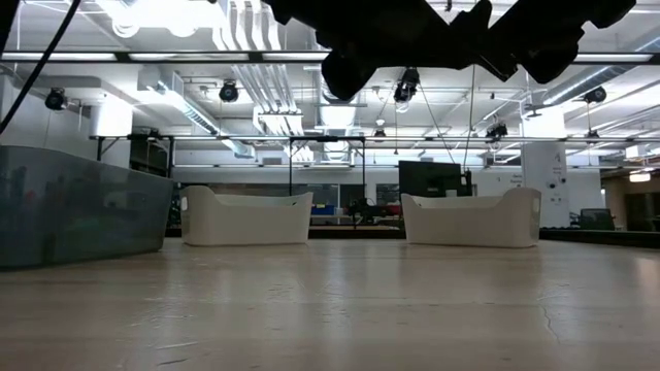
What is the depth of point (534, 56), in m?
0.324
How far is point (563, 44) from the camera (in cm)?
26.1
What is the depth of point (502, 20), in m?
0.245
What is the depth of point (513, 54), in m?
0.341
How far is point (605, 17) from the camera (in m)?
0.258
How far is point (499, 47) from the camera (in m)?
0.252
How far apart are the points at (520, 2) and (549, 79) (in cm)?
10.6
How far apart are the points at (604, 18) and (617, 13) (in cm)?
0.7
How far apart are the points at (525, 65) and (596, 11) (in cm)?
10.6
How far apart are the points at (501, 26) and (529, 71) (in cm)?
11.4
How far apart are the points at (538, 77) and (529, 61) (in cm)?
1.9
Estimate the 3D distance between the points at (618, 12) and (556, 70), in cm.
5.7
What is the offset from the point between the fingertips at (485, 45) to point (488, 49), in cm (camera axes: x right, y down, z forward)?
0.2, 0.3, 0.0
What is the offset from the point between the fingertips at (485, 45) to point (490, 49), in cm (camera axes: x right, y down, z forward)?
0.4, 0.3, 0.0
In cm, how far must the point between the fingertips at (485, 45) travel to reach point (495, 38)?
0.9
